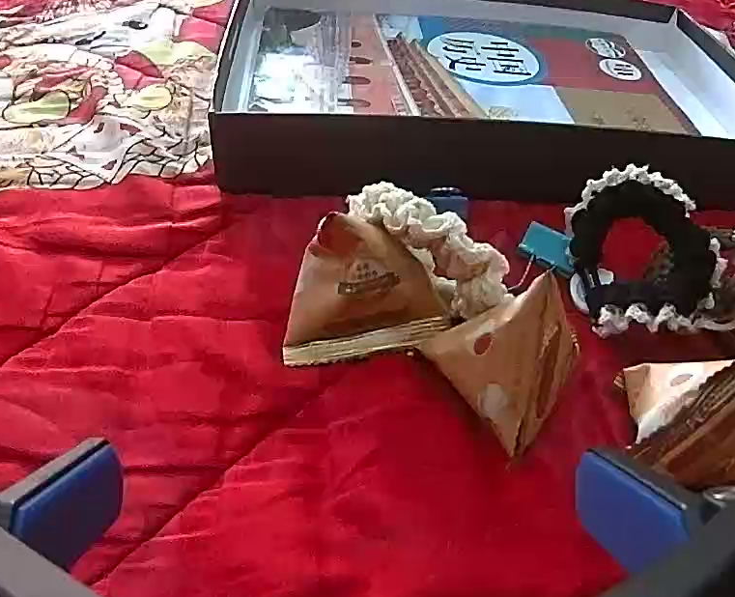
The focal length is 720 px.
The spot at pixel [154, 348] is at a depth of 24.7 centimetres.
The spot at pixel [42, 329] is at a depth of 25.0 centimetres.
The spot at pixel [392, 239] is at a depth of 24.9 centimetres.
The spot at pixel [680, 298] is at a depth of 24.3 centimetres.
